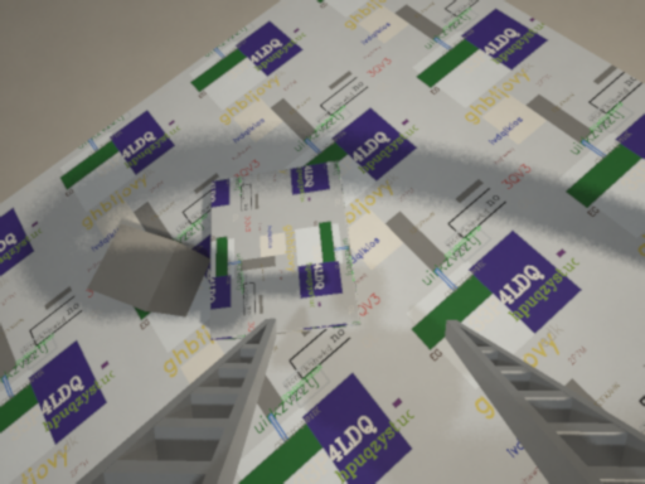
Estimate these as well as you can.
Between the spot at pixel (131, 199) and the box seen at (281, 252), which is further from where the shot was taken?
spot at pixel (131, 199)
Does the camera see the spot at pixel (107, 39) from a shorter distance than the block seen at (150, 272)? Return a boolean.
False
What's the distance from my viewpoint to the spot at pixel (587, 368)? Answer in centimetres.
22.9
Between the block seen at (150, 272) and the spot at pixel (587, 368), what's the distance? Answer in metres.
0.323
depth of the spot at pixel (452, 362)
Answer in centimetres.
24.1
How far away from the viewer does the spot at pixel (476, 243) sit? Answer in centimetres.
26.5
